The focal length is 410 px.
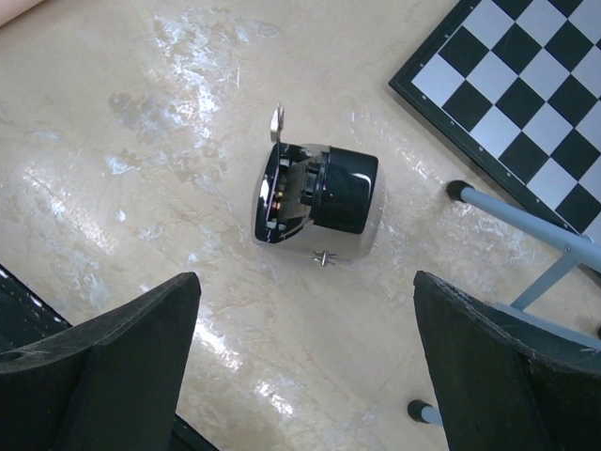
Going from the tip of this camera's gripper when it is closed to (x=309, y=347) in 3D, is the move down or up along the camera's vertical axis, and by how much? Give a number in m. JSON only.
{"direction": "down", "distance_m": 0.088}

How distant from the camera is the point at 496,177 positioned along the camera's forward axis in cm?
37.2

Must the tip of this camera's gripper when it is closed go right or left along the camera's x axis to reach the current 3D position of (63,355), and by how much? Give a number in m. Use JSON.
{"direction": "left", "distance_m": 0.044}

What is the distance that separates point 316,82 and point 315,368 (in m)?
0.273

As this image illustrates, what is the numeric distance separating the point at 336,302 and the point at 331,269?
3.2 centimetres

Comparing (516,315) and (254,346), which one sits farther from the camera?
(254,346)

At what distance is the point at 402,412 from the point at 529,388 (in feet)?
1.187

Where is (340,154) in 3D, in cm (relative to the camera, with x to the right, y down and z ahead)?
(1.9, -3.3, 19.3)

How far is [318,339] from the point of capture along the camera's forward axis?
390 millimetres

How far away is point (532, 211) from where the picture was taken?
0.374 meters

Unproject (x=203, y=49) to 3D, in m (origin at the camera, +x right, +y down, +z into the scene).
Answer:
(-0.091, -0.165, 0.385)

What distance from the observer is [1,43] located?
379 millimetres

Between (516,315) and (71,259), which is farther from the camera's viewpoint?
(71,259)

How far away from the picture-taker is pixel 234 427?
388 millimetres

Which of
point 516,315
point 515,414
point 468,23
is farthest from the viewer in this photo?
point 468,23

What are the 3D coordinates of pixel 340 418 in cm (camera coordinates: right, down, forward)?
(3.9, 18.7, 39.1)

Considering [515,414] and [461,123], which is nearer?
[515,414]

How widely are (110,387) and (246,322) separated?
31.1cm

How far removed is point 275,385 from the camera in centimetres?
38.9

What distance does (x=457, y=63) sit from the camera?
1.215ft

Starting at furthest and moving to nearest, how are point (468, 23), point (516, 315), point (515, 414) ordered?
point (468, 23), point (516, 315), point (515, 414)

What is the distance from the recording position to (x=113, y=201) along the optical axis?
383 mm

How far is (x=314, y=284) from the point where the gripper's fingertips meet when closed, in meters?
0.243

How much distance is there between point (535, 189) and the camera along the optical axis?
373 mm

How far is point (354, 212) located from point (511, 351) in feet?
0.392

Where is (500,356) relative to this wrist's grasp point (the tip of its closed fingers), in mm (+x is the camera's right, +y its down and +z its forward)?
(40, -2, -67)

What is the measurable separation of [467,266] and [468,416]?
0.320m
